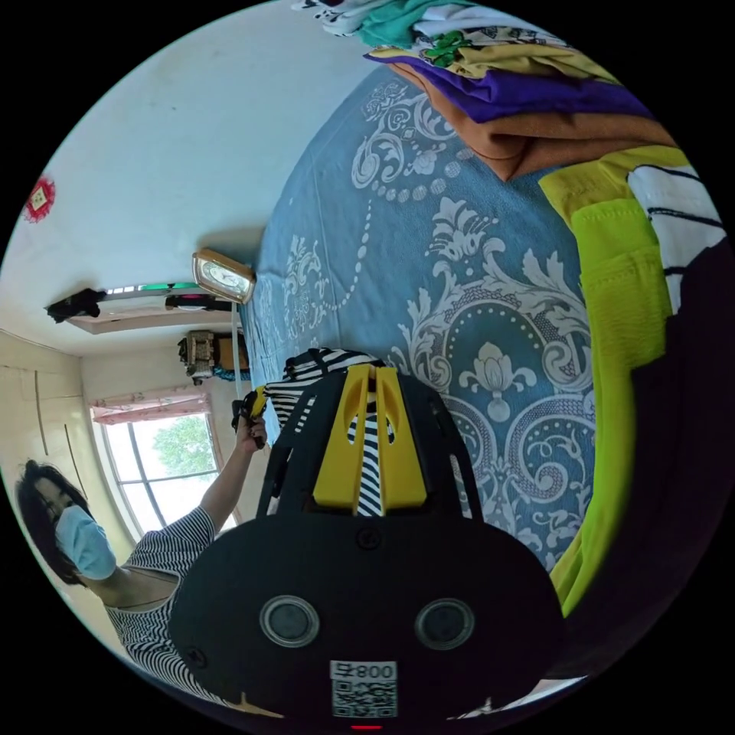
> Which is closer to where the photo was taken from, pixel 338,248 or pixel 274,317? Reply in plain English.
Pixel 338,248 is nearer.
> Compare the depth of pixel 219,357 and pixel 360,208; which is closer to the camera? Reply in plain English.
Pixel 360,208 is the nearer one.
> Camera-wise, pixel 414,242 or pixel 556,409, which is closer? Reply in plain English.
The closer one is pixel 556,409.
> Work out how far pixel 446,202 is from the camera's viewpoint. Reply in plain English.
0.200 m or so.
